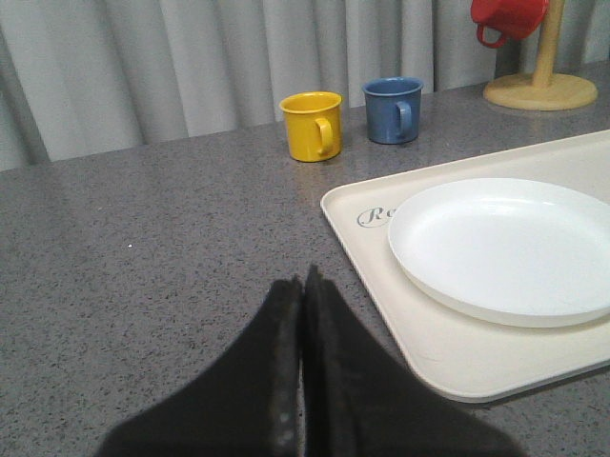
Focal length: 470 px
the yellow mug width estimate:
7 cm
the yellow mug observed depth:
56 cm
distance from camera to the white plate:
38 cm
